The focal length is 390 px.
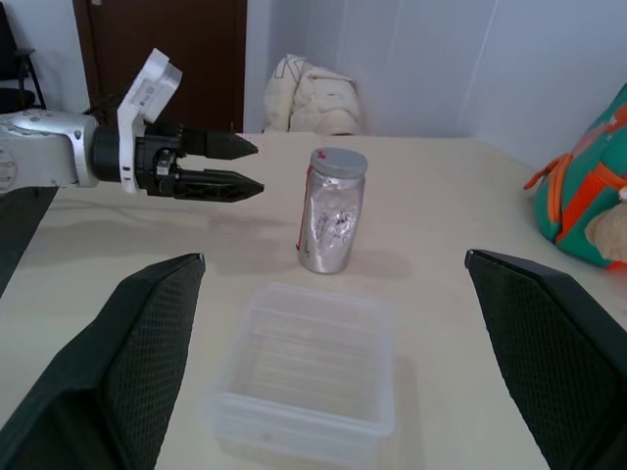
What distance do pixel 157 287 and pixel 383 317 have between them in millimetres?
283

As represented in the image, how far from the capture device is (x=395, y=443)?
238 mm

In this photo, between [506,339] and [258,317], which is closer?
[506,339]

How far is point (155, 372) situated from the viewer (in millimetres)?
70

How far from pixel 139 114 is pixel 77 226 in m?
0.155

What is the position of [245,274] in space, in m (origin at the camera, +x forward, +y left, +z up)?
(0.364, 0.058, -0.042)

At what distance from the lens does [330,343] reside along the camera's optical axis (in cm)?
30.3

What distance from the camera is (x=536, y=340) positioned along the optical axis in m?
0.073

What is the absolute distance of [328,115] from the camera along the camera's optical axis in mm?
1158

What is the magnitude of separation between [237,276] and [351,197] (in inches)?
5.02

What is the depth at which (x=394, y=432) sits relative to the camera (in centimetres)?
24.3

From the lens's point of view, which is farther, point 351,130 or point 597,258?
point 351,130

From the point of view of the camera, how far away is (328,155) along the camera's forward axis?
343mm

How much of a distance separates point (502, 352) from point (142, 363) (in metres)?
0.074

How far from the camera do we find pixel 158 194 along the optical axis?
13.47 inches

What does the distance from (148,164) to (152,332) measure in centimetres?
28.4

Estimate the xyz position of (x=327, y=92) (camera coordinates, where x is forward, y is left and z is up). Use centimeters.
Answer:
(119.6, -6.5, 42.8)

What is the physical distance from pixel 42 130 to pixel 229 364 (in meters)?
0.235

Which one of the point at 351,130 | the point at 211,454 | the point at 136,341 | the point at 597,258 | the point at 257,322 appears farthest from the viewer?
the point at 351,130

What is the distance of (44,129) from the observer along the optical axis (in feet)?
1.002

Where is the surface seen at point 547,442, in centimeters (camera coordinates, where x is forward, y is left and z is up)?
(6.9, -4.4, -3.9)

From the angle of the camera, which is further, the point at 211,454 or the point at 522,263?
the point at 211,454

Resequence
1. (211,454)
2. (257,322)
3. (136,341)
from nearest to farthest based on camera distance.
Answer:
(136,341) < (211,454) < (257,322)
